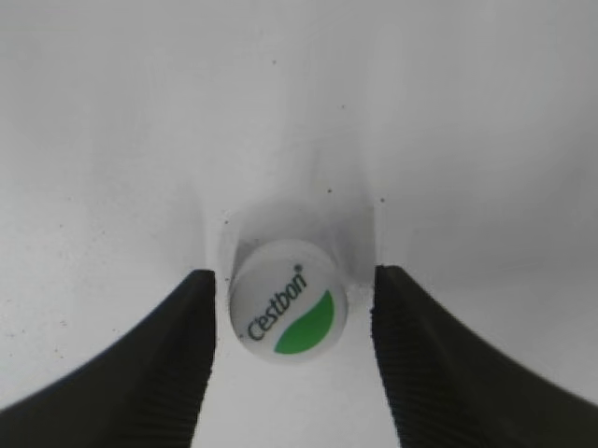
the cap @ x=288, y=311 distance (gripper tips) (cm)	1.1
